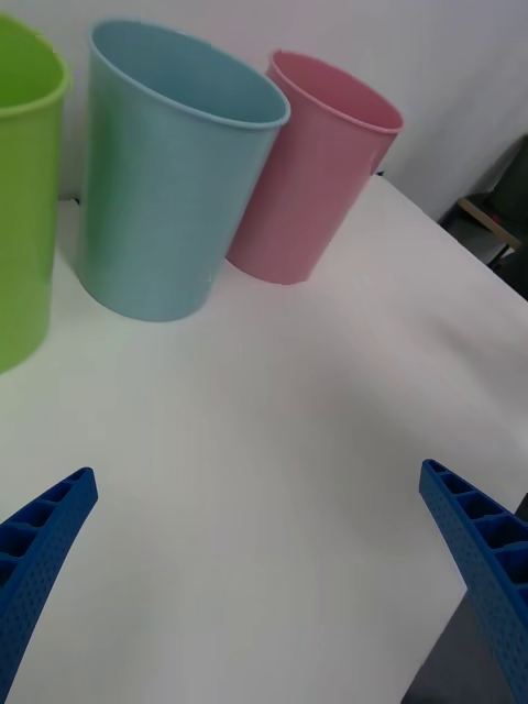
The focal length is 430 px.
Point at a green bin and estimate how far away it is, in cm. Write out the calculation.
Position in the image: (33, 84)
Edges: (34, 31), (34, 349)
Span in the image = 349 - 31 = 318 px
True span ~ 23.8 cm
Depth = focal length * true span / span in the image = 430 * 23.8 / 318 = 32.2 cm
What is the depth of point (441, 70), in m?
0.81
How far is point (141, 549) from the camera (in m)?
0.31
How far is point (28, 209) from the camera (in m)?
0.27
